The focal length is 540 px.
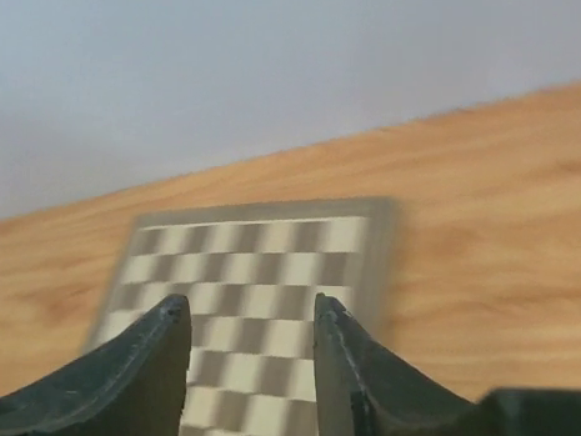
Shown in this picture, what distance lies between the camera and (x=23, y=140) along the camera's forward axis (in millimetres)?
594

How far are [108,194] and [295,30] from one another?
1.113 ft

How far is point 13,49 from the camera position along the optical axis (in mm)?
488

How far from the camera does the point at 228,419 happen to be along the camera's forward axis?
0.398 metres

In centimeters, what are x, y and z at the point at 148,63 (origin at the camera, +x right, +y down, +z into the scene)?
(-13.0, -14.1, 48.9)

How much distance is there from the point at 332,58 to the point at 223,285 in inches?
8.61

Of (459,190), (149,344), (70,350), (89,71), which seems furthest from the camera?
(70,350)

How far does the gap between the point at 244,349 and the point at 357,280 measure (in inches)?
4.19

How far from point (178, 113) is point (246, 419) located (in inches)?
12.00

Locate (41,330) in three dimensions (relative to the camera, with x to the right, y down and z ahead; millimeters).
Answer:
(-277, 125, 578)

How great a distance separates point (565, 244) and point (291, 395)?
0.743 feet

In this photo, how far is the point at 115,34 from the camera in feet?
1.529

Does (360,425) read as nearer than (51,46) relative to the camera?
Yes

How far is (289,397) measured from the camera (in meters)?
0.388

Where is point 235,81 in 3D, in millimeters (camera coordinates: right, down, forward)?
(-51, -125, 499)

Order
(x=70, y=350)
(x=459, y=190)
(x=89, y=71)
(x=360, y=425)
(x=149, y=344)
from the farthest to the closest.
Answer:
(x=70, y=350), (x=89, y=71), (x=459, y=190), (x=149, y=344), (x=360, y=425)

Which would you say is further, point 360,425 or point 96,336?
point 96,336

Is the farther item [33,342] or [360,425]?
[33,342]

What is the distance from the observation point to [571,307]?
36.7cm

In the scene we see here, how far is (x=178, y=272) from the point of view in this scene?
0.503 m

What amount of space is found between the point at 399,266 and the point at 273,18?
0.226 metres

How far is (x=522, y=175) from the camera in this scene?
0.438 meters

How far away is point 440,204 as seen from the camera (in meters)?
0.455
